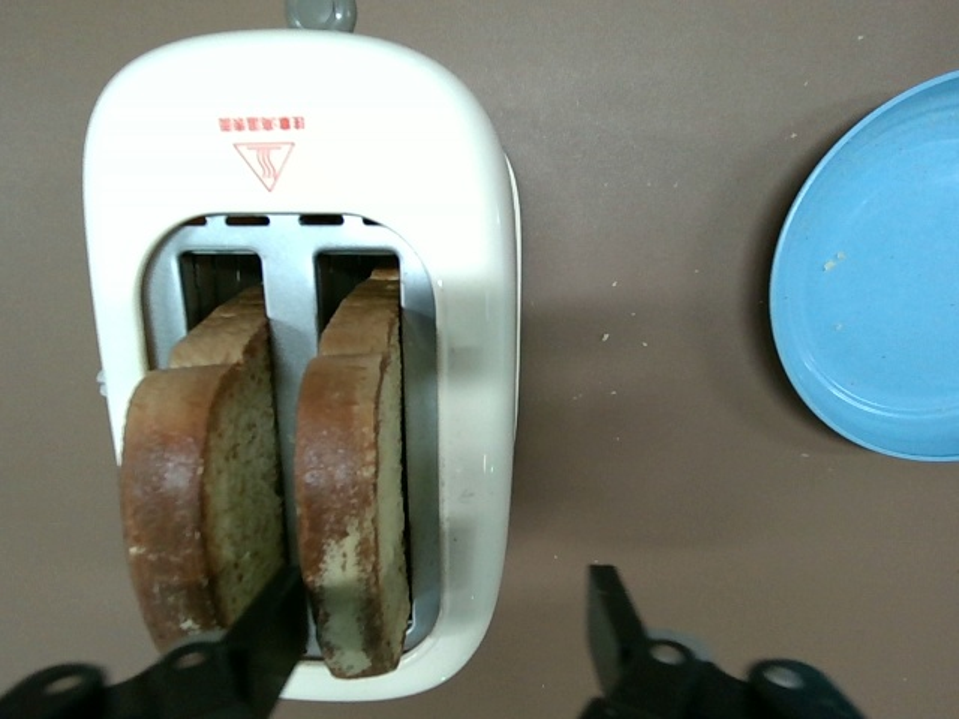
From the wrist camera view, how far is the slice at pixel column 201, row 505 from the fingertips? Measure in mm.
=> About 70 millimeters from the slice at pixel column 201, row 505.
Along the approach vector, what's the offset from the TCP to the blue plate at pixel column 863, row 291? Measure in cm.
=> 15.3 centimeters along the approach axis.
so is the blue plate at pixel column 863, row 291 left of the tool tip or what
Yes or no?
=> no
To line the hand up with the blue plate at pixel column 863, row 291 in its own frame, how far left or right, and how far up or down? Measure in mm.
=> It's 214 millimeters to the right and 89 millimeters up.
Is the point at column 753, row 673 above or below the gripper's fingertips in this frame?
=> The point at column 753, row 673 appears below the gripper's fingertips in the frame.
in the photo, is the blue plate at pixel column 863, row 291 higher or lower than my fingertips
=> The blue plate at pixel column 863, row 291 is higher in the photo.
